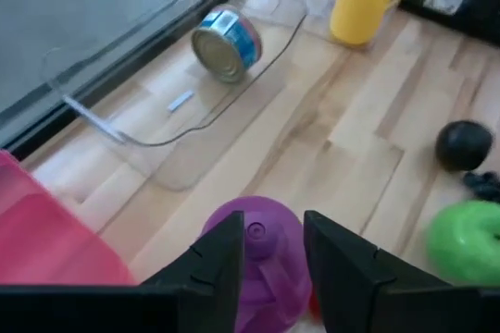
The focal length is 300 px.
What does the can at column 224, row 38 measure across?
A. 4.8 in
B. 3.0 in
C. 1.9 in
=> B.
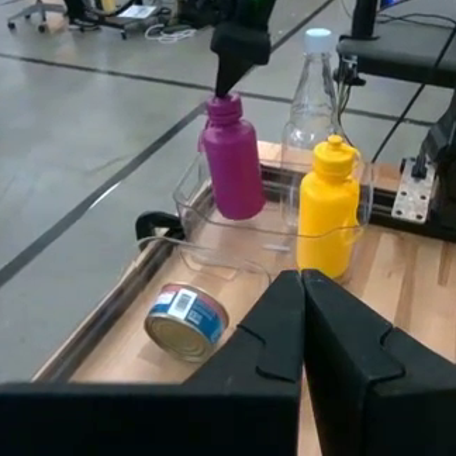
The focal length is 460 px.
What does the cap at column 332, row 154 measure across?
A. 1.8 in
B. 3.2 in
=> A.
